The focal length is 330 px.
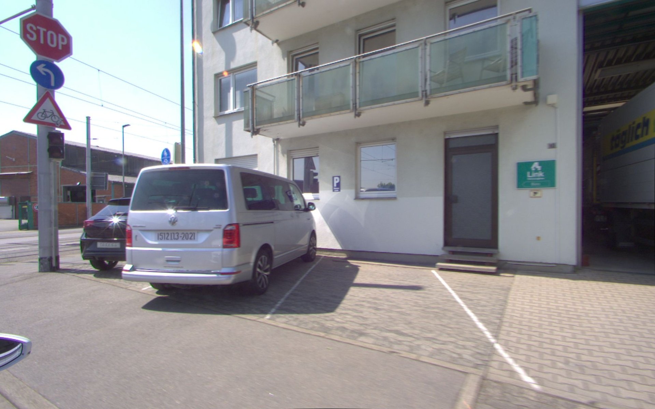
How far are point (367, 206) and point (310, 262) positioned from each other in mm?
1971

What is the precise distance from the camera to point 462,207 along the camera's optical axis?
7377mm

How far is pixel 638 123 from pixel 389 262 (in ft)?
20.8

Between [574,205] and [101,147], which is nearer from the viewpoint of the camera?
[574,205]

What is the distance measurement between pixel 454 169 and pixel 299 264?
159 inches

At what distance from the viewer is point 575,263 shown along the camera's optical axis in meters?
6.16

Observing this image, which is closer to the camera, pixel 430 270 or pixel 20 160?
pixel 430 270

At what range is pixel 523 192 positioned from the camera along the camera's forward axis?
6.61 m

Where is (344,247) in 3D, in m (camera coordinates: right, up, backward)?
(0.43, -0.93, -8.72)

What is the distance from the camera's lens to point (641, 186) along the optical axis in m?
7.35

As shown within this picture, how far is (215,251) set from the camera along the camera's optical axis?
4.43m

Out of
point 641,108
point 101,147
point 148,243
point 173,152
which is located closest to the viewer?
point 148,243

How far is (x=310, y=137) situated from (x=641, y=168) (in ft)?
25.3

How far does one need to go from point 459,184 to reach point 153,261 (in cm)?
612

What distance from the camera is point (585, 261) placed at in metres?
6.66

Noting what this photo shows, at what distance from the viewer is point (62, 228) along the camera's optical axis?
995 inches

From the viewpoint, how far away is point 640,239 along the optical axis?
8843mm

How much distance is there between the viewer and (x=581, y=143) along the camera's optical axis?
6355 millimetres

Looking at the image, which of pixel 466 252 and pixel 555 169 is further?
pixel 466 252

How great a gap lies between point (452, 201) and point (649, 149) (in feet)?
13.5

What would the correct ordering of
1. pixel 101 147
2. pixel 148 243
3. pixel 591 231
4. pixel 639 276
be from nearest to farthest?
1. pixel 148 243
2. pixel 639 276
3. pixel 591 231
4. pixel 101 147

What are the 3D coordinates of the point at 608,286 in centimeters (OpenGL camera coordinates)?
(450, -117, -538)

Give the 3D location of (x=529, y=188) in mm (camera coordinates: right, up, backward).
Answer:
(3921, 408, -6514)
